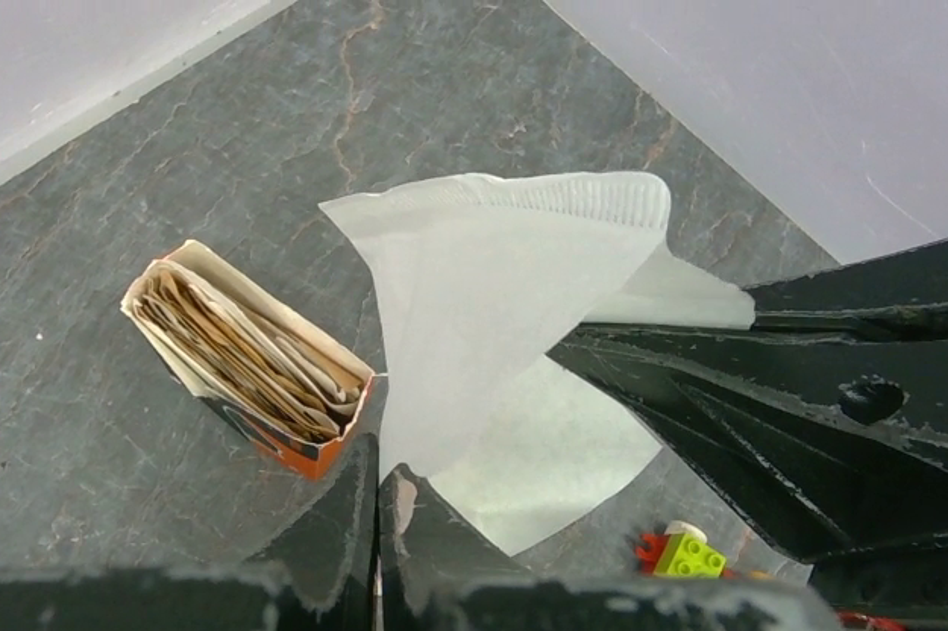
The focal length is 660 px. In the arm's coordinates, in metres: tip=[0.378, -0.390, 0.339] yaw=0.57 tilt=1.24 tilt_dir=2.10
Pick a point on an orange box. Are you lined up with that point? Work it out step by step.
Orange box: pixel (299, 451)
Spot straight below the gripper: (339, 556)
Error right in the image ≈ -0.025 m
Error up in the image ≈ 0.049 m
Image right, in the arm's axes = (cos(yaw), sin(yaw)) = (cos(0.57), sin(0.57)) = (0.842, 0.540)
Image up, in the arm's axes = (-sin(yaw), cos(yaw)) = (-0.540, 0.842)
Move = error right · image right + error up · image up = -0.025 · (0.842, 0.540) + 0.049 · (-0.540, 0.842) = (-0.048, 0.028) m
Goal = tip + move = (0.378, -0.390) + (-0.048, 0.028) = (0.330, -0.362) m
Distance to move = √((-0.048)² + 0.028²) = 0.056 m
Lined up (within 0.02 m)? 0.056 ≥ 0.02, so no
